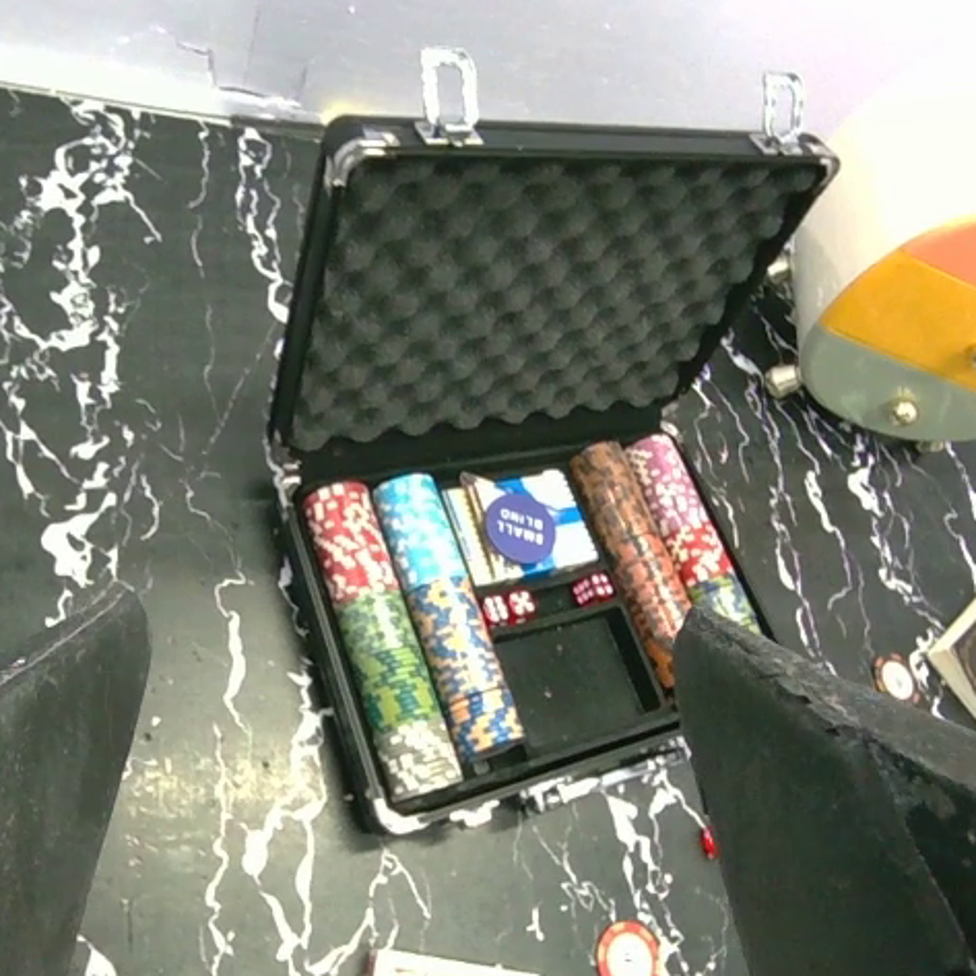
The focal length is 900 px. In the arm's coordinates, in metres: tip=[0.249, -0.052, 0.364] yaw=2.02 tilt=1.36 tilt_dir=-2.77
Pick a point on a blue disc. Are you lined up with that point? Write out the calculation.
Blue disc: pixel (523, 527)
Spot straight below the gripper: (166, 840)
Error right in the picture ≈ 0.187 m
Error up in the picture ≈ 0.185 m
Picture right, in the arm's axes = (cos(yaw), sin(yaw)) = (cos(2.02), sin(2.02)) = (-0.434, 0.901)
Picture up, in the arm's axes = (-sin(yaw), cos(yaw)) = (-0.901, -0.434)
Move = error right * picture right + error up * picture up = 0.187 * (-0.434, 0.901) + 0.185 * (-0.901, -0.434) = (-0.248, 0.088) m
Goal = tip + move = (0.249, -0.052) + (-0.248, 0.088) = (0.001, 0.036) m
Length of the move = sqrt((-0.248)^2 + 0.088^2) = 0.263 m
Lined up (within 0.02 m)? 0.263 >= 0.02, so no
